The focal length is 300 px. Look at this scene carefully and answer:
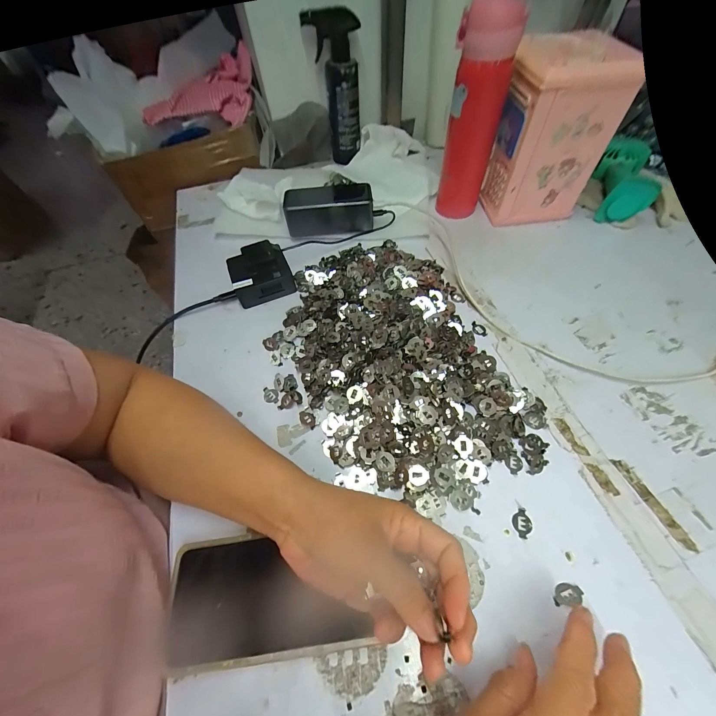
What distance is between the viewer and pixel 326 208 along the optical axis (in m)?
0.436

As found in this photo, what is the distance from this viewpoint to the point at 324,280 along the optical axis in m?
0.421

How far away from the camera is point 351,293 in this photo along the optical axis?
387 millimetres

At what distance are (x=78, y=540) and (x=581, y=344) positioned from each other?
480 mm

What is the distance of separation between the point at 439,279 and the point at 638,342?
0.241 meters

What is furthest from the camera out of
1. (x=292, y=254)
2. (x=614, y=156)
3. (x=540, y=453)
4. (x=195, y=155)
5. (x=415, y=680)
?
(x=195, y=155)

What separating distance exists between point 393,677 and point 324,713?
5.2cm

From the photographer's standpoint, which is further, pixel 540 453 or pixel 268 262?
pixel 268 262

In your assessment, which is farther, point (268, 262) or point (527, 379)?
point (268, 262)

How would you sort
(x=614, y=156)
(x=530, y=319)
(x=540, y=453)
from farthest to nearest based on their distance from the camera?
(x=614, y=156), (x=530, y=319), (x=540, y=453)

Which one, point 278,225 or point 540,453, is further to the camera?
point 278,225

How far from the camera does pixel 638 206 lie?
439 millimetres

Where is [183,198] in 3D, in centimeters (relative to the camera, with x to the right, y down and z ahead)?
(-33.2, -30.3, 57.8)

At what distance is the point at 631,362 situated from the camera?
341mm

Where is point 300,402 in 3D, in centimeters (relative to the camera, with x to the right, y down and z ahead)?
(-6.3, 4.9, 33.1)

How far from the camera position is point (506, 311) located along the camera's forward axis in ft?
1.275

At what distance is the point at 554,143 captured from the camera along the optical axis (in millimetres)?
387

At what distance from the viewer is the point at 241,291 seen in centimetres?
39.5

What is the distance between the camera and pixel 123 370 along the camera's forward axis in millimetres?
278

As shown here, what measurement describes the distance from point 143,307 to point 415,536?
1.701m

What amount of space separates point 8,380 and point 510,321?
0.446m

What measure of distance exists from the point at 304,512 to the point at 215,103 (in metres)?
0.769

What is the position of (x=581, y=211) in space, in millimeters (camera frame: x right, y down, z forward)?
(357, -234, 485)
